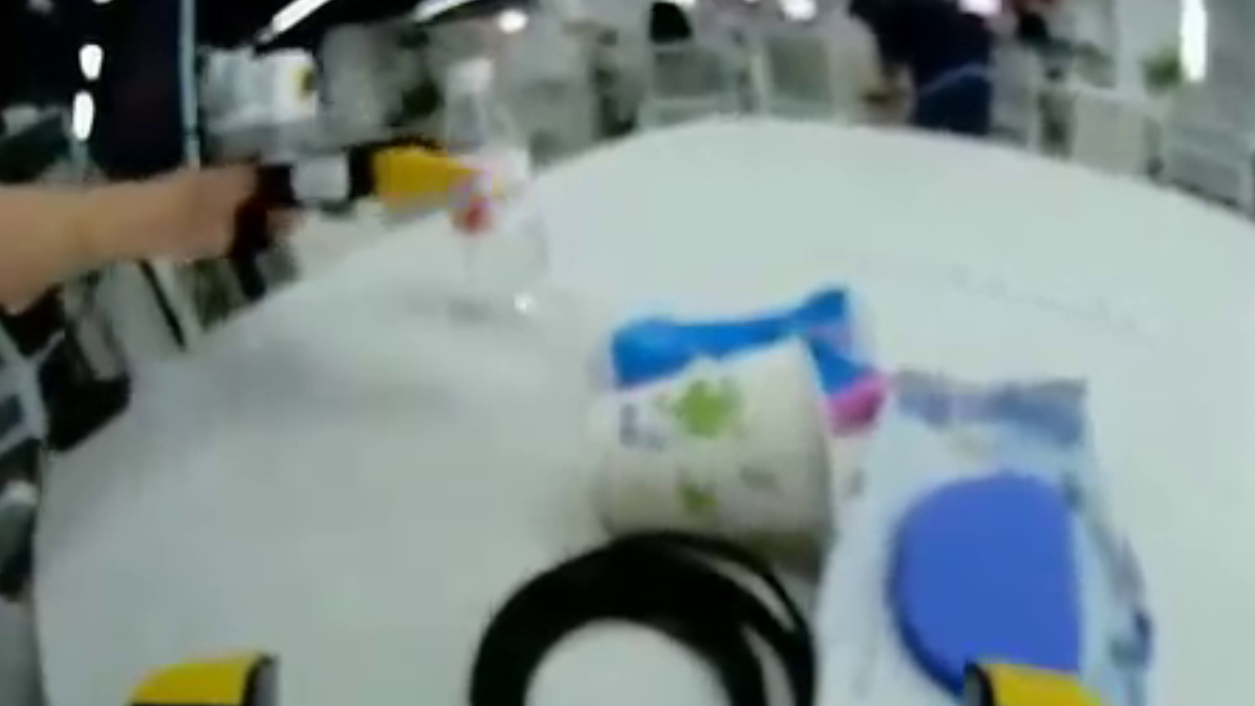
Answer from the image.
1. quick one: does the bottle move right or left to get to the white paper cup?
Right.
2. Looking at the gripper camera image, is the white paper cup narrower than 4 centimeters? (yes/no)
No.
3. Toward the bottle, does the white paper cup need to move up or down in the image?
Up.
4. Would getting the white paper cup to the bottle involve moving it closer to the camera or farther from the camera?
Farther.
